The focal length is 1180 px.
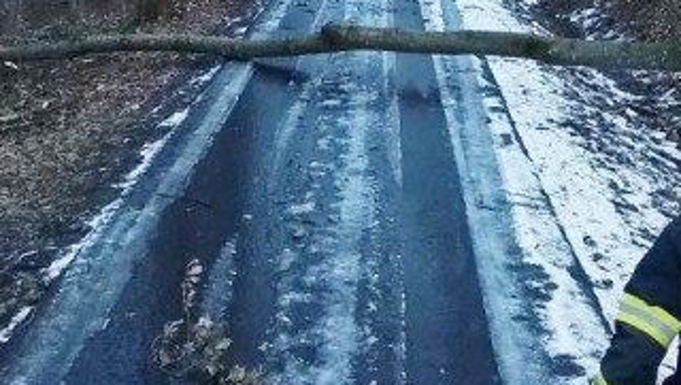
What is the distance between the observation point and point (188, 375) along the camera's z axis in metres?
6.00

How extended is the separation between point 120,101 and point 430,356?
22.8ft

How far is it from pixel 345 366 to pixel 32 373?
1.60m

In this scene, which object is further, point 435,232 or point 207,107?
point 207,107

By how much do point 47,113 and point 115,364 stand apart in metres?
6.30

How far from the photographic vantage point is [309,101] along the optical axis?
11.7 m

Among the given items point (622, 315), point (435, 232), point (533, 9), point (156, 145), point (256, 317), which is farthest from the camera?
point (533, 9)

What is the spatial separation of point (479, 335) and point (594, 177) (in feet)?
10.4

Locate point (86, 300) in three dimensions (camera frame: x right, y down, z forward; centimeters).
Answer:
(-149, 64, 693)

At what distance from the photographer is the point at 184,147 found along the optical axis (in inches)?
398

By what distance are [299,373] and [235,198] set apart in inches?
115

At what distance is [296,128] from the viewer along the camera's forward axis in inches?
420

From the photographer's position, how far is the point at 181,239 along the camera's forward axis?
7.87 meters

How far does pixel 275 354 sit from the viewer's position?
243 inches

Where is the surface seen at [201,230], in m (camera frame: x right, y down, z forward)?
(-0.95, 0.26, 8.02)

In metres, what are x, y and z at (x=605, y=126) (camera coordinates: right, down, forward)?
(2.44, -0.61, 10.85)

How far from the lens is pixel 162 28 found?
16.5m

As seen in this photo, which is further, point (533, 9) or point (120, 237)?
point (533, 9)

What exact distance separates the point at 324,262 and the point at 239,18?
10125 mm

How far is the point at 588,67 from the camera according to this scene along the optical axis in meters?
12.5

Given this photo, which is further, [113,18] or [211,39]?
[113,18]

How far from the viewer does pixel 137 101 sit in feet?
40.0

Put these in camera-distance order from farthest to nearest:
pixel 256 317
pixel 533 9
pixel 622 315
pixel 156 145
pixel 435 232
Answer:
pixel 533 9 > pixel 156 145 > pixel 435 232 > pixel 256 317 > pixel 622 315
